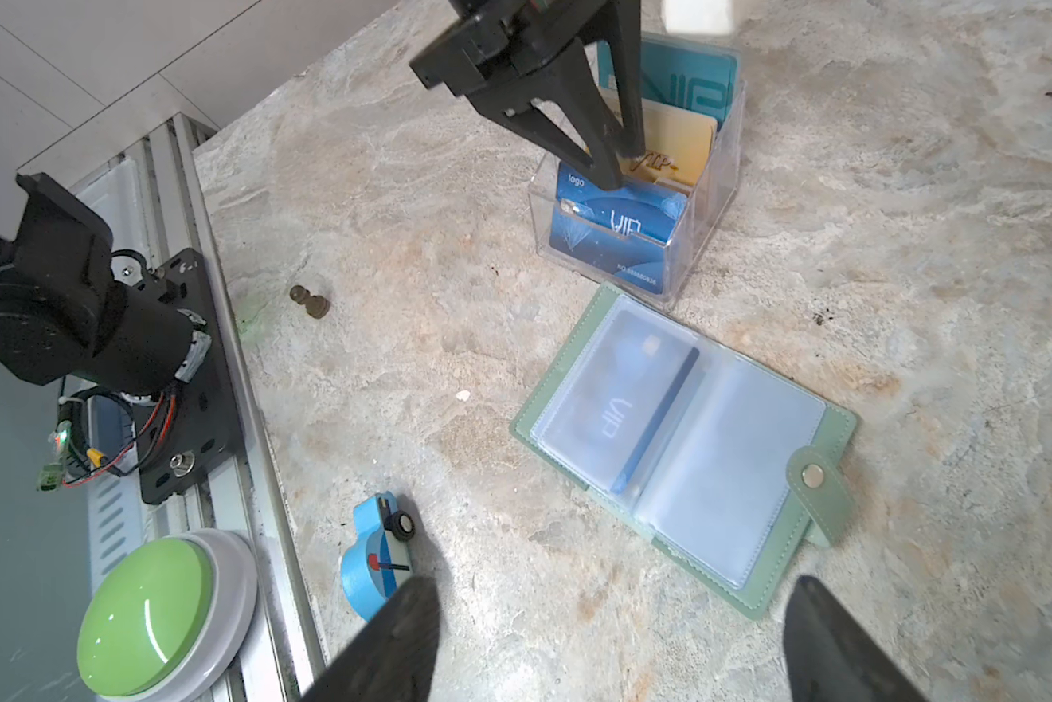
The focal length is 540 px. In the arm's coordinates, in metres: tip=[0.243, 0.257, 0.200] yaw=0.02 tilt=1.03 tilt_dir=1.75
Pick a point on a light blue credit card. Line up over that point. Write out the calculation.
Light blue credit card: at (623, 417)
Where the gripper would land: (695, 633)
Error right in the image ≈ -0.028 m
Error up in the image ≈ 0.096 m
Image right, in the arm's axes = (cos(yaw), sin(yaw)) = (cos(0.02), sin(0.02)) = (1.000, 0.020)
Image up, in the arm's axes = (-sin(yaw), cos(yaw)) = (-0.020, 1.000)
Move = error right × image right + error up × image up = -0.028 × (1.000, 0.020) + 0.096 × (-0.020, 1.000) = (-0.030, 0.095) m
New position = tip + move = (0.243, 0.257) + (-0.030, 0.095) = (0.213, 0.352) m
Distance to move = √((-0.030)² + 0.095²) = 0.100 m
Lined up before moving (within 0.02 m)? 0.100 ≥ 0.02, so no
